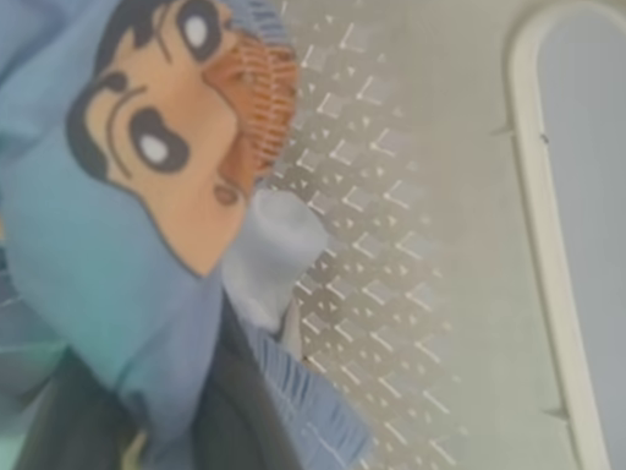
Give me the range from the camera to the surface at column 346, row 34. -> 0.150 metres
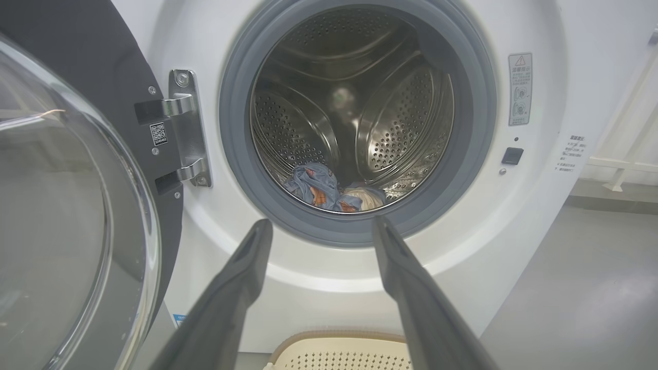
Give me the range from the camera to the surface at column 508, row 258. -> 0.385 metres
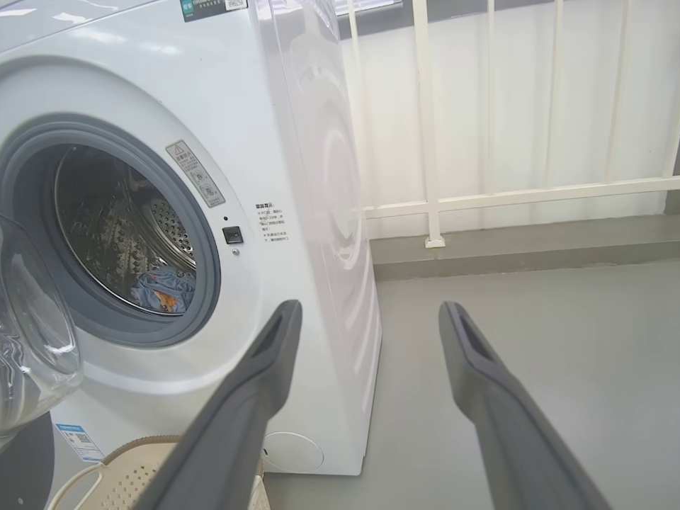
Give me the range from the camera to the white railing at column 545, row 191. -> 1.243 metres
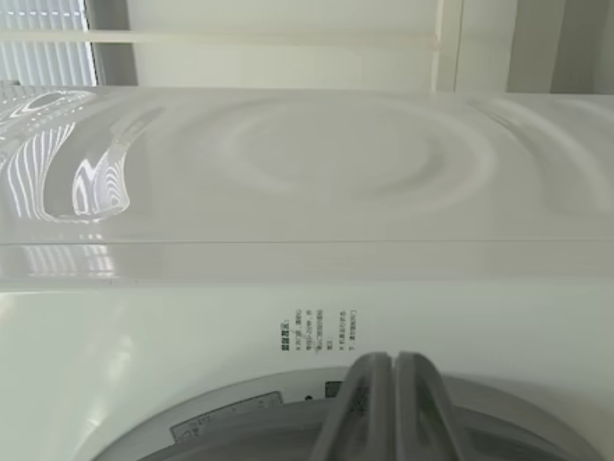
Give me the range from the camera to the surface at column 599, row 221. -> 0.486 metres
